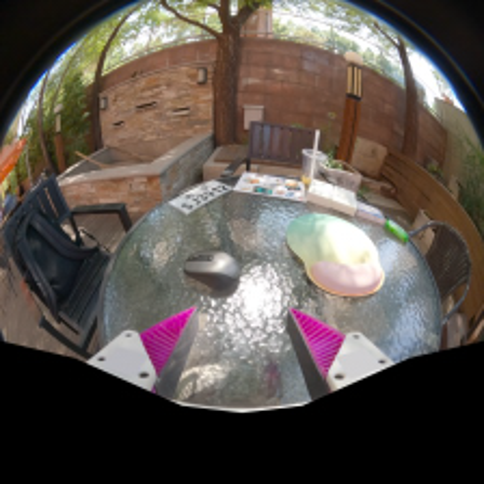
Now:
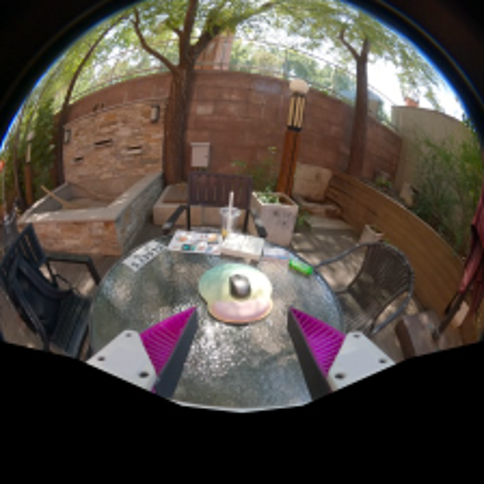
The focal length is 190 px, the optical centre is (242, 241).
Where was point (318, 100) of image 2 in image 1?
[370, 76]
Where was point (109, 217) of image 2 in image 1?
[153, 171]
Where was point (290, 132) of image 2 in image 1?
[350, 100]
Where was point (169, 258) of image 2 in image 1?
[237, 201]
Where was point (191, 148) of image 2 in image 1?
[243, 110]
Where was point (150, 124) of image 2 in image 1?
[197, 85]
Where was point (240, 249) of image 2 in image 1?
[332, 198]
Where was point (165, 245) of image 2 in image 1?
[230, 185]
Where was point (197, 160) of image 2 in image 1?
[250, 123]
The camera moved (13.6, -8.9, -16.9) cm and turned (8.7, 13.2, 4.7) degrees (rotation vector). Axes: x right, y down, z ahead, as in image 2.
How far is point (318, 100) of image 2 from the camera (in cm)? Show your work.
Same point in image 1: (370, 76)
Lens distortion: too large to triangulate
Depth by eye ≈ 277.2 cm
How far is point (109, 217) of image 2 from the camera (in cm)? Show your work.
Same point in image 1: (153, 171)
Lens distortion: too large to triangulate
Depth by eye ≈ 144.8 cm
